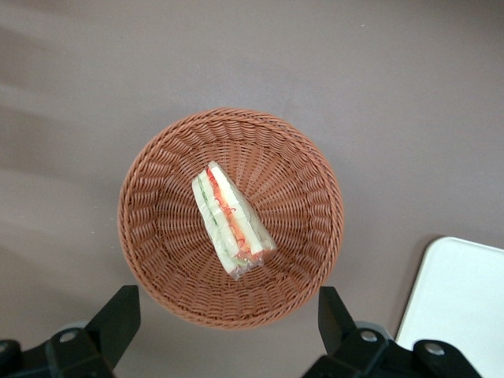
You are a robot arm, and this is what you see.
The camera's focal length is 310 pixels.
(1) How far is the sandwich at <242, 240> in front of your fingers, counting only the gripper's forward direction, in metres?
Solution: ~0.167 metres.
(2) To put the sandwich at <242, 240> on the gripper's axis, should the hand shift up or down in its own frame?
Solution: Down.
